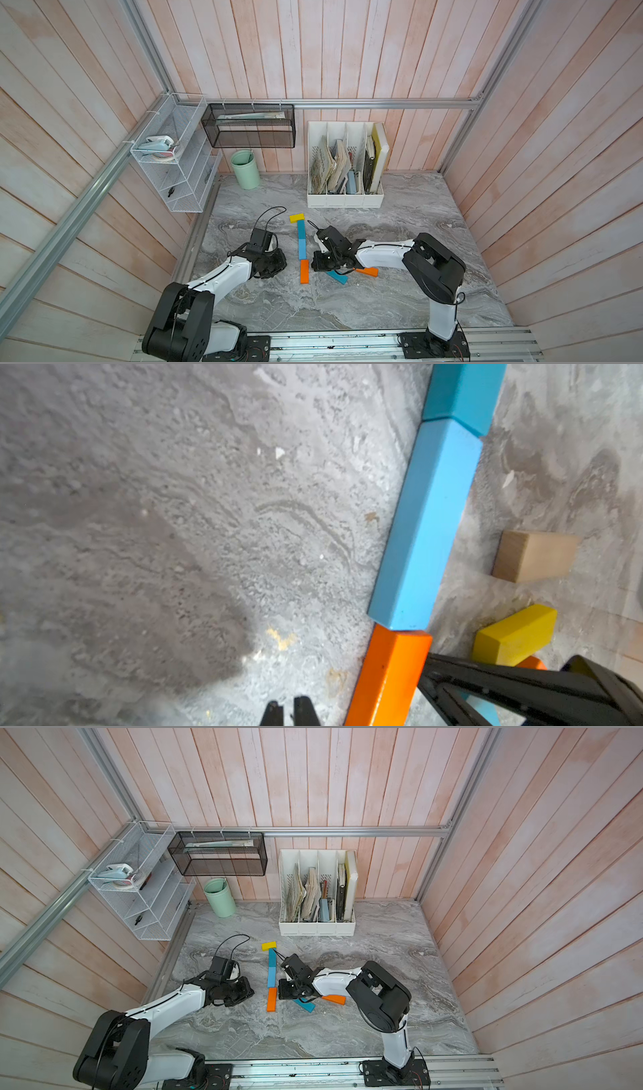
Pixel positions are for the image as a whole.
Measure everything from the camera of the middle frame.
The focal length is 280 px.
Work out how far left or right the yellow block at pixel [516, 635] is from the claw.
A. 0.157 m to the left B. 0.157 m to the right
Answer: B
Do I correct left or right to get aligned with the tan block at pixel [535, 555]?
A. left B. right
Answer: B
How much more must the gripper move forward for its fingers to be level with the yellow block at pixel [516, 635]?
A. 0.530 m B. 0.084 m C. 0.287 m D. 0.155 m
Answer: B
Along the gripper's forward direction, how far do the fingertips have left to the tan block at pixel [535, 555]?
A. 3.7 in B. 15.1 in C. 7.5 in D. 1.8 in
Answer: A
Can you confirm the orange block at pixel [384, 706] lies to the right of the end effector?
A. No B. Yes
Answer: B
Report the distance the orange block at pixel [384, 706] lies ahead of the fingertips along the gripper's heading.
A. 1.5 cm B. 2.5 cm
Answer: B
